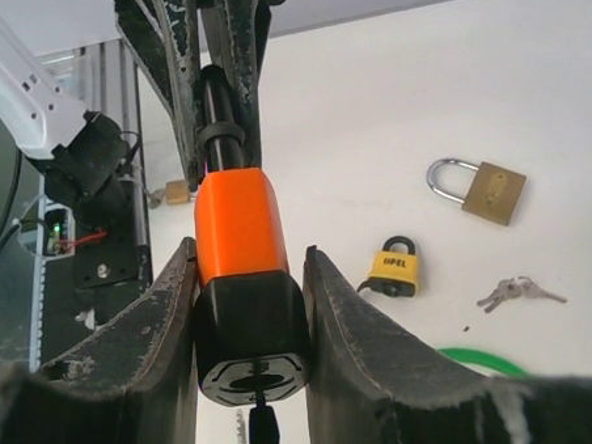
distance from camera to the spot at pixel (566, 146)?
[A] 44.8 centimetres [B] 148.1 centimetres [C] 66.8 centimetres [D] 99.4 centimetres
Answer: [C]
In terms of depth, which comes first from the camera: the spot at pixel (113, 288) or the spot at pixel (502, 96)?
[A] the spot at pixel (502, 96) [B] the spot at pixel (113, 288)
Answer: [B]
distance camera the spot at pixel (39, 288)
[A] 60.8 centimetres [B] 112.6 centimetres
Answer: [A]
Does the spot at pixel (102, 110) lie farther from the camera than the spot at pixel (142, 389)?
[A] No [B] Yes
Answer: [B]
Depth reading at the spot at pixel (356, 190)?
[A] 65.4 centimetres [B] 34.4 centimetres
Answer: [A]
